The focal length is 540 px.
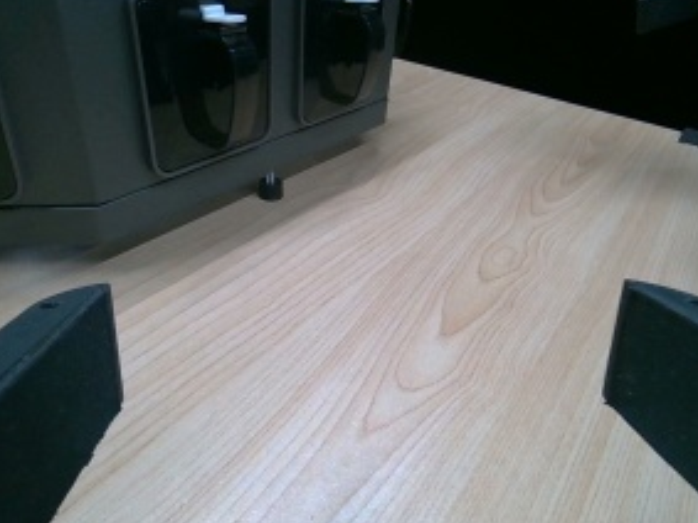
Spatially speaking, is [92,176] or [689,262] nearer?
[92,176]

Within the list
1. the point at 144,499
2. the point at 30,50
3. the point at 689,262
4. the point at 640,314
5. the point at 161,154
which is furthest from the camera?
the point at 689,262

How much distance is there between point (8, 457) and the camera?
6.1cm

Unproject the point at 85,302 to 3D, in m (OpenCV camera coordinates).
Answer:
(-0.042, 0.006, 0.082)

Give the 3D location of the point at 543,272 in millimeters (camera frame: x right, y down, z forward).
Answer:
(115, 7, 330)

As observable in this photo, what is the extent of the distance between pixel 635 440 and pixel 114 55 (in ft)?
0.904

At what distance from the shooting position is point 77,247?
0.288 m

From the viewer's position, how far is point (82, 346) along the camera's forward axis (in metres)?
0.079

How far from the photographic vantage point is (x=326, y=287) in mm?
289

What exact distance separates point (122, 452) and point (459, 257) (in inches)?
8.69

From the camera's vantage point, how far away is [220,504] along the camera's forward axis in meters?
0.174

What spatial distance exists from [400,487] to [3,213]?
219 mm

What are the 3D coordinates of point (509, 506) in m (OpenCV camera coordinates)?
(0.056, 0.086, 0.191)

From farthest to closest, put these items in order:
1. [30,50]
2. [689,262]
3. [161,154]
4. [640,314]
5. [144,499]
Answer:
[689,262] > [161,154] > [30,50] > [144,499] > [640,314]

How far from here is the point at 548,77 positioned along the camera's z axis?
899mm

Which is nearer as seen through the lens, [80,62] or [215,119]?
[80,62]

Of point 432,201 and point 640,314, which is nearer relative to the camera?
point 640,314

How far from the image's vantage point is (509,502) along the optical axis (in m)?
0.193

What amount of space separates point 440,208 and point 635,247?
0.425ft

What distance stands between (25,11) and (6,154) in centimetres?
6.2

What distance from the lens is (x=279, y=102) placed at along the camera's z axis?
0.337 metres

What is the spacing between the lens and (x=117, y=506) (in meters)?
0.167

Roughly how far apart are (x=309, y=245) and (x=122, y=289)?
0.365 feet
